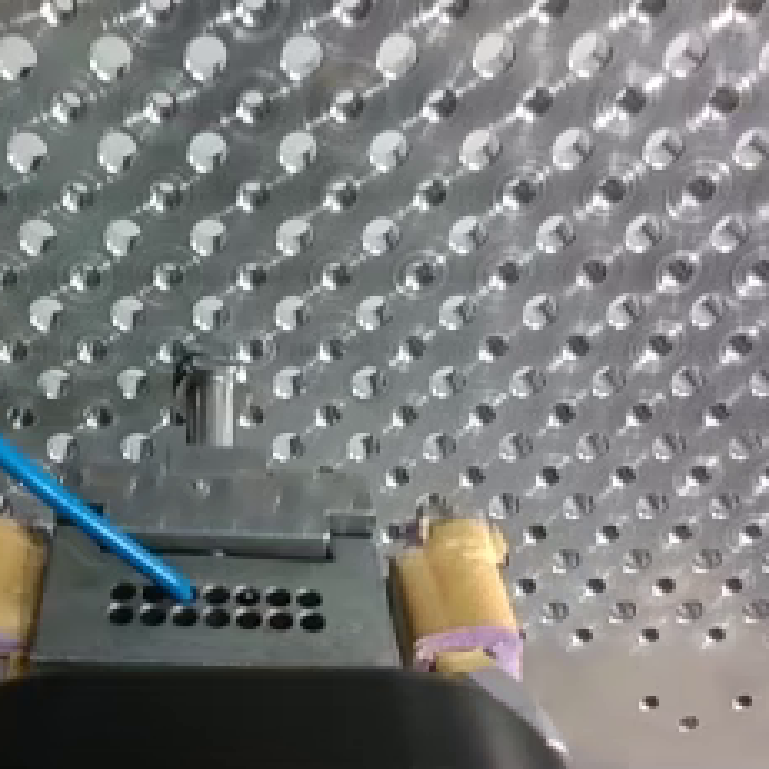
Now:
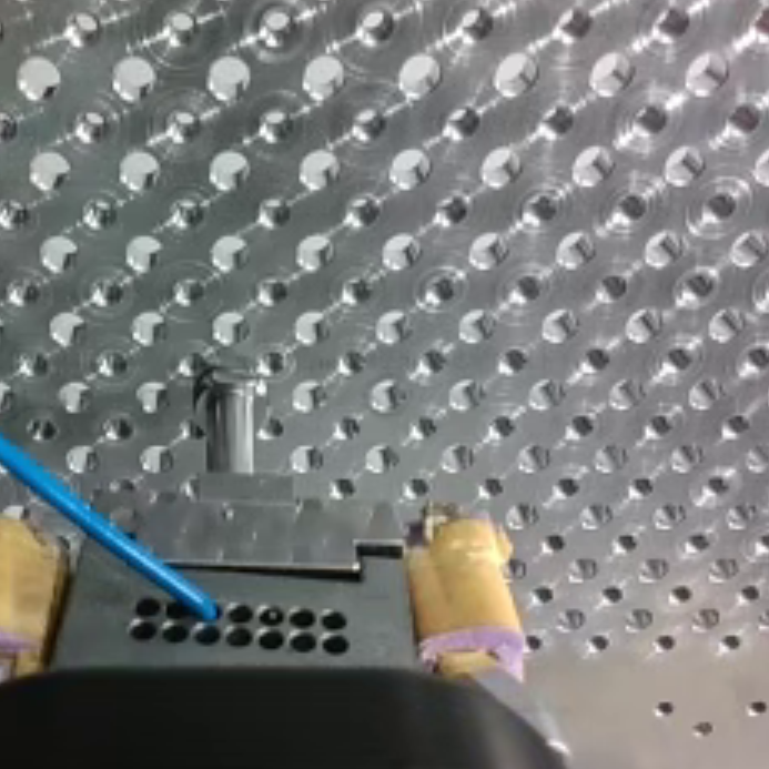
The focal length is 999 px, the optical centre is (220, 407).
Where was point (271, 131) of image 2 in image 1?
[248, 112]
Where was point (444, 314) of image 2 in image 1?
[424, 300]
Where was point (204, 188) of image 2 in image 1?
[183, 170]
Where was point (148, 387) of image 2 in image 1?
[127, 374]
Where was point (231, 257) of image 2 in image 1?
[210, 241]
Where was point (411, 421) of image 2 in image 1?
[392, 408]
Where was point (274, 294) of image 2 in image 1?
[254, 279]
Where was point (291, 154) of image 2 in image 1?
[269, 136]
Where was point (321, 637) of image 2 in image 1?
[298, 615]
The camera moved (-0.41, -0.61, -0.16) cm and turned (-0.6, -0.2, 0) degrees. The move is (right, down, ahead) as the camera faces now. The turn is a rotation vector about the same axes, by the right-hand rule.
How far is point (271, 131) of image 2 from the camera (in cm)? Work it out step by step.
In image 1: (248, 112)
Lens distortion: small
Without the rotation = (248, 112) rotated by (0.6, 0.2, 0) degrees = (252, 101)
Shift in y = 101 − 131 = -30 px
Pixels from centre = 101 − 407 = -306 px
Depth = (focal length × move down − pixels from centre × move ahead) ÷ shift = (999 × (-0.61) − (-306) × (-0.16)) ÷ (-30) = (-609.39 − 48.96) ÷ (-30) = -658.35 ÷ (-30) = 21.9 cm
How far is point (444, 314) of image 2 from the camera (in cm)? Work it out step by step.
In image 1: (424, 300)
Lens distortion: small
Without the rotation = (424, 300) rotated by (0.6, 0.2, 0) degrees = (428, 289)
Shift in y = 289 − 314 = -25 px
Pixels from centre = 289 − 407 = -118 px
Depth = (focal length × move down − pixels from centre × move ahead) ÷ shift = (999 × (-0.61) − (-118) × (-0.16)) ÷ (-25) = (-609.39 − 18.88) ÷ (-25) = -628.27 ÷ (-25) = 25.1 cm
